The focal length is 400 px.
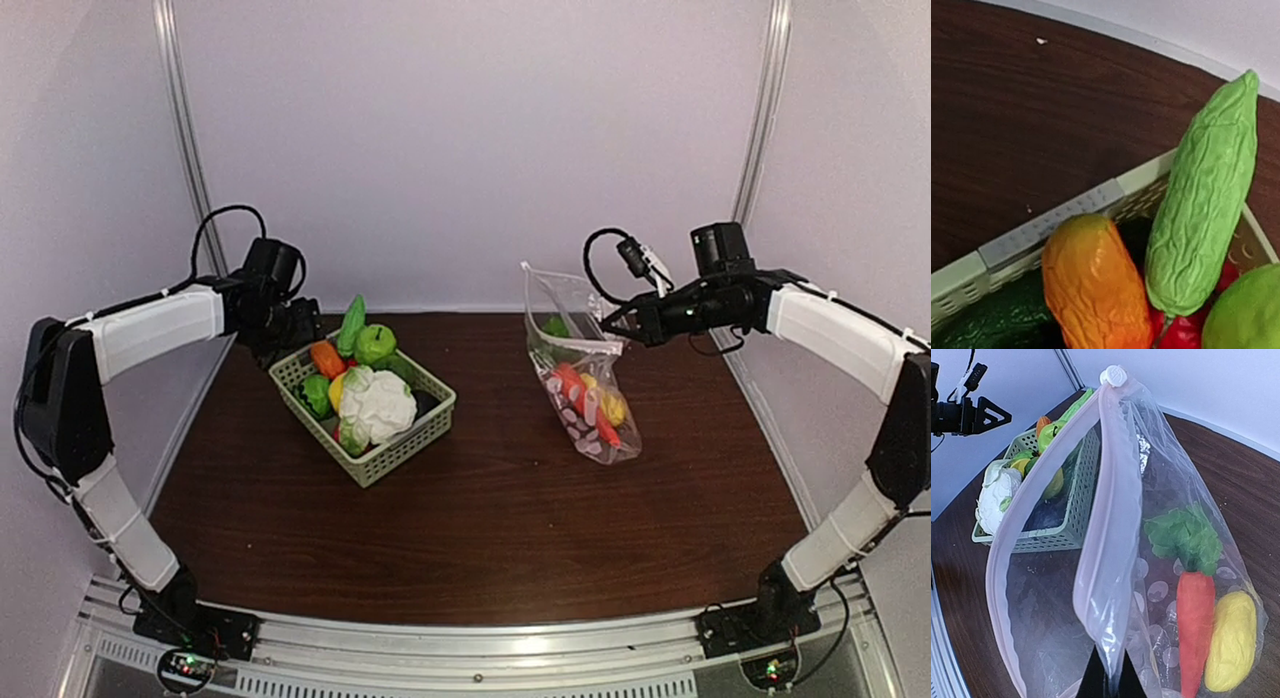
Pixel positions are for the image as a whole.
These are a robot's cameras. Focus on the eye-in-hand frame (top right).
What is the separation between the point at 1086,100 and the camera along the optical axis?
323 mm

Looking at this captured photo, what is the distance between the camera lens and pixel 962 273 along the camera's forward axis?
0.166 m

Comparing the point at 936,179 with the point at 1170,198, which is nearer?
the point at 1170,198

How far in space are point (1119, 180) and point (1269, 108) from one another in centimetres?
25.1

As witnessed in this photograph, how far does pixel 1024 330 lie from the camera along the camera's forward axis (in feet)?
0.664

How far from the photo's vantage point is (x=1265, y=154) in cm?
35.7

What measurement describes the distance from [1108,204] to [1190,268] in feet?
0.172

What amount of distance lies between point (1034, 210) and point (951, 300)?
102mm

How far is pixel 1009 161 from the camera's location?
28.3 centimetres

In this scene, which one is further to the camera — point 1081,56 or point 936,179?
point 1081,56

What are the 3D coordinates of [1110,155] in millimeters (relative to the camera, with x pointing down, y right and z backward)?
(-15, 4, -308)

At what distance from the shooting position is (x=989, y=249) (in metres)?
0.174

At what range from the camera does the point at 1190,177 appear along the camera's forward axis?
19.0 centimetres

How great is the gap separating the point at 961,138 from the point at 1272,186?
10.72 inches

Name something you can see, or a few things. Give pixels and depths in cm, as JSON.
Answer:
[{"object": "long bumpy green gourd", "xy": [1201, 203], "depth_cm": 18.3}, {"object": "green apple", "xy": [1277, 340], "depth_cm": 14.7}]

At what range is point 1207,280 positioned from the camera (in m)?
0.182

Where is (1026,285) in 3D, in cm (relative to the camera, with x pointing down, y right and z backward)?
(6.3, -4.5, -21.7)

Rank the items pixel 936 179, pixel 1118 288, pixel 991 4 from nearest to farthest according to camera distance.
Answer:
pixel 1118 288, pixel 936 179, pixel 991 4
